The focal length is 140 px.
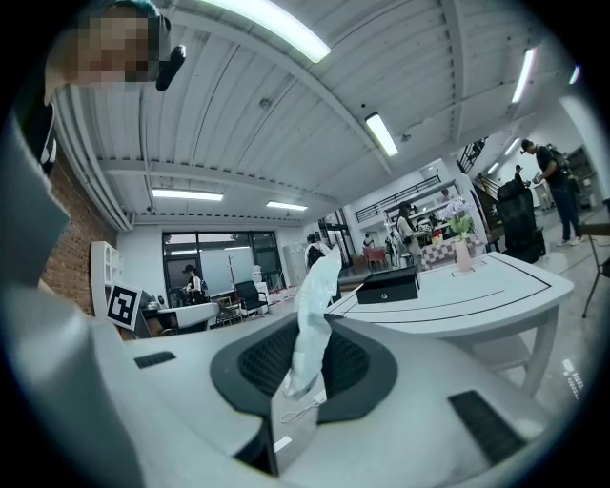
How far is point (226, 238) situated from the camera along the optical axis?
424.3 cm

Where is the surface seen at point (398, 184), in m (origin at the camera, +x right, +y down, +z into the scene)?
(5.202, -3.110, 6.821)

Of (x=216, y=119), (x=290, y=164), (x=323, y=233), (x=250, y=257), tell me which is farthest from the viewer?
(x=323, y=233)

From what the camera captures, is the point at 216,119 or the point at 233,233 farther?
the point at 233,233

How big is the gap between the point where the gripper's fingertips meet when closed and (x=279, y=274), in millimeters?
5216

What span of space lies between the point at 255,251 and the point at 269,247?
533 millimetres

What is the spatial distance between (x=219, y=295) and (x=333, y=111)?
4844 millimetres

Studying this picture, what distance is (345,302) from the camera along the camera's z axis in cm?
66.1

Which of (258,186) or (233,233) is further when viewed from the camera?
(233,233)

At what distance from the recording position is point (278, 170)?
2656mm

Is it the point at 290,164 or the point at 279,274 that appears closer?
the point at 290,164

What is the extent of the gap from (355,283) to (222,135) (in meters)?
4.61

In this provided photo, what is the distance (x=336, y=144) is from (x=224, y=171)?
2072mm

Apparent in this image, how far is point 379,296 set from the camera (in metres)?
0.50

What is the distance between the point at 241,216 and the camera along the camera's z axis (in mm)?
4262

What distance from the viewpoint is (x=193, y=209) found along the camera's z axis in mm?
2997

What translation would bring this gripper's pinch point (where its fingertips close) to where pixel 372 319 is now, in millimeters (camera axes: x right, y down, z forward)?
(221, 198, 292)

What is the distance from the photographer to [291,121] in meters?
1.67

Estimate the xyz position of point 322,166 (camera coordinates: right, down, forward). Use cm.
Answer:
(38.3, -158.1, 284.3)

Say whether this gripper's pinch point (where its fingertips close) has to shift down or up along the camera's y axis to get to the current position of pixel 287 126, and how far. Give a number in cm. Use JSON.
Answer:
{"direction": "up", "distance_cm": 168.5}

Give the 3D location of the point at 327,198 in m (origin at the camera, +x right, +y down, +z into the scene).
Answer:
(0.707, -1.305, 4.334)

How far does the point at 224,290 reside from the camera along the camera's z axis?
3733 millimetres

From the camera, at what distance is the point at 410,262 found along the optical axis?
190.4 cm

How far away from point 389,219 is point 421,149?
2021mm

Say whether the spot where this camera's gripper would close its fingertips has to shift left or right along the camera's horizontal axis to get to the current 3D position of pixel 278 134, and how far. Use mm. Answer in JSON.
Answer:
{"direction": "left", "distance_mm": 378}

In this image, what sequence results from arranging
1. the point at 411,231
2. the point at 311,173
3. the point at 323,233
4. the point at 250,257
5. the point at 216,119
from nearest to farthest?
the point at 216,119
the point at 411,231
the point at 311,173
the point at 250,257
the point at 323,233

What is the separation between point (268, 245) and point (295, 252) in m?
1.11
